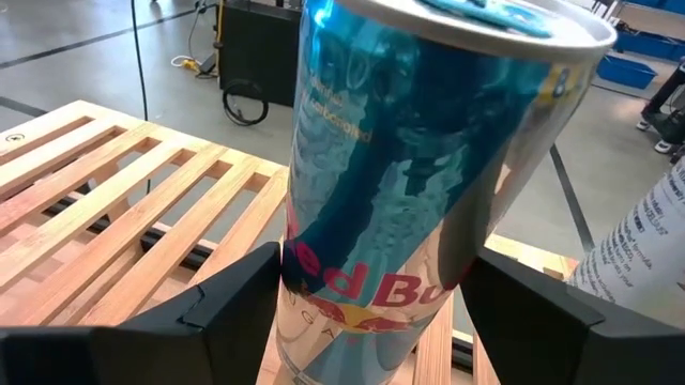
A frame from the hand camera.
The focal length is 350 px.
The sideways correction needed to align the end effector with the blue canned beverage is 0.005 metres right.
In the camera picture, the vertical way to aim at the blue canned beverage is up.
